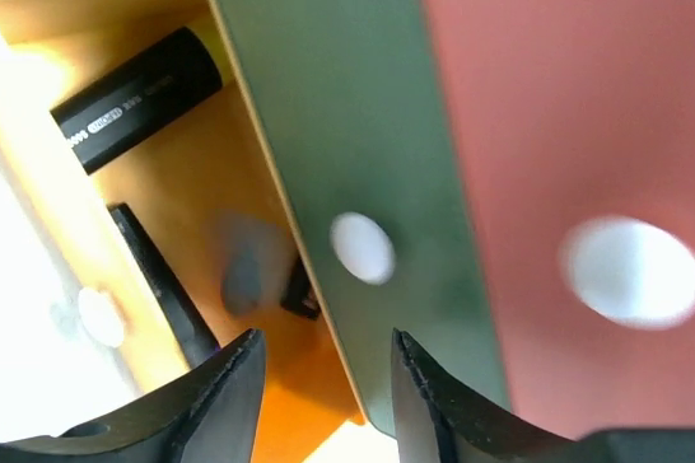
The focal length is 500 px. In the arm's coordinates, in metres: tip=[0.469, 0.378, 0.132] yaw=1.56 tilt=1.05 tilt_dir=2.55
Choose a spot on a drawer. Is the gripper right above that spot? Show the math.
Drawer: pixel (196, 174)
Spot straight below the gripper: (192, 314)
Offset right in the image ~ 0.010 m
Offset up in the image ~ 0.061 m
Image right, in the arm's axes = (cos(yaw), sin(yaw)) = (cos(1.56), sin(1.56)) = (0.011, 1.000)
Image up, in the arm's axes = (-sin(yaw), cos(yaw)) = (-1.000, 0.011)
Move = offset right * image right + offset up * image up = 0.010 * (0.011, 1.000) + 0.061 * (-1.000, 0.011) = (-0.061, 0.011) m
Target = tip + move = (0.469, 0.378) + (-0.061, 0.011) = (0.408, 0.389) m
Distance to move = sqrt((-0.061)**2 + 0.011**2) = 0.062 m
Lined up (within 0.02 m)? 0.062 >= 0.02, so no
